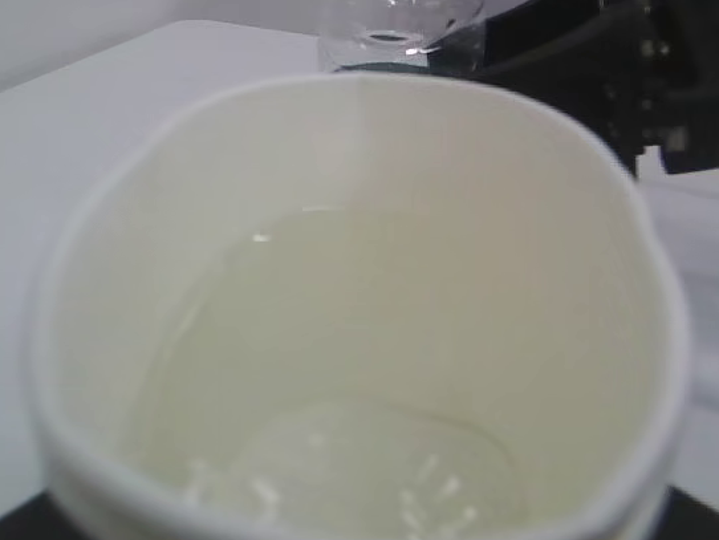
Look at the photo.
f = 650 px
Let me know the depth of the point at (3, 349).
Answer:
Approximately 22.0 cm.
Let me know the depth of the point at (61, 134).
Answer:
Approximately 36.0 cm.
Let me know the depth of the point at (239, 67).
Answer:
Approximately 47.2 cm.
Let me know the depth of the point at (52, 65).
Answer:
Approximately 45.8 cm.
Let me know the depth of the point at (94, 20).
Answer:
Approximately 48.3 cm.
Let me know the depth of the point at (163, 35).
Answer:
Approximately 52.5 cm.
